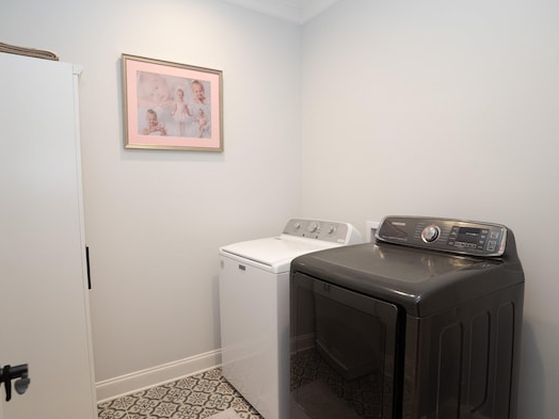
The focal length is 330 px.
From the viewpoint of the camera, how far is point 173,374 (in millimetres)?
2076

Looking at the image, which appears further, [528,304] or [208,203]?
[208,203]

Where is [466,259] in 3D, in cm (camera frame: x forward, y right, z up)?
(127, 71, -19)

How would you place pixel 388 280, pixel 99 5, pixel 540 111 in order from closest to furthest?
pixel 388 280, pixel 540 111, pixel 99 5

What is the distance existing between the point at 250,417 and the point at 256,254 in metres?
0.90

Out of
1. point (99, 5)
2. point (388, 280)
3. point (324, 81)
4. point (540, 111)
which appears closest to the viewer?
point (388, 280)

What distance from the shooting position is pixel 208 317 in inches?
87.1

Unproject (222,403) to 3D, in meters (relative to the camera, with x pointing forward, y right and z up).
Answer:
(1.86, -0.33, -1.12)

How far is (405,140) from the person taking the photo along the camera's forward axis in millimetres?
1824

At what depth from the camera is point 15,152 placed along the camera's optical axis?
1240mm

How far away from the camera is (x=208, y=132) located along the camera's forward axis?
2.12m

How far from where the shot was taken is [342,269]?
1.19 meters

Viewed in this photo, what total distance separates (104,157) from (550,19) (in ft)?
7.07

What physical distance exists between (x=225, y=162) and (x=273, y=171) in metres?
0.39

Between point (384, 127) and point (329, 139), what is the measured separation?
0.45 m

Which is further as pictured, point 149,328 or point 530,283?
point 149,328

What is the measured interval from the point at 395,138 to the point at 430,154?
0.23 meters

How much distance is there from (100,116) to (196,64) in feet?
2.23

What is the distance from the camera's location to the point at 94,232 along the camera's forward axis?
5.91ft

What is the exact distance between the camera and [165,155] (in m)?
2.00

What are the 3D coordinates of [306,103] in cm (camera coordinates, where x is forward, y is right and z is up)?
(247, 20, 80)

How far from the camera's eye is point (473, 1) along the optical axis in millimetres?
1510

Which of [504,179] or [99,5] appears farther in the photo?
[99,5]
